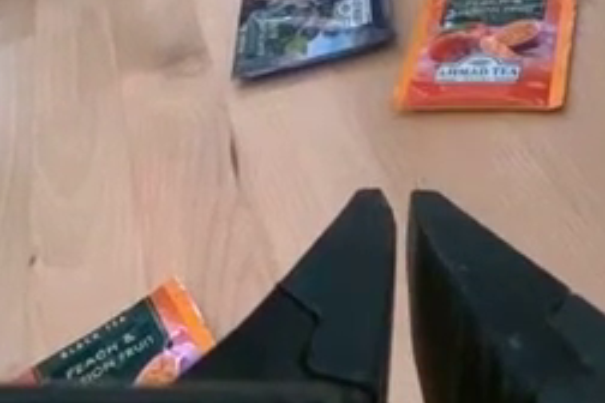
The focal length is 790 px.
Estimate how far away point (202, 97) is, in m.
0.354
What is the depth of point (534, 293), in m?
0.076
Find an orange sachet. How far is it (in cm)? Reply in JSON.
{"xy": [488, 53], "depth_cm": 30.9}
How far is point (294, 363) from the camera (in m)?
0.062
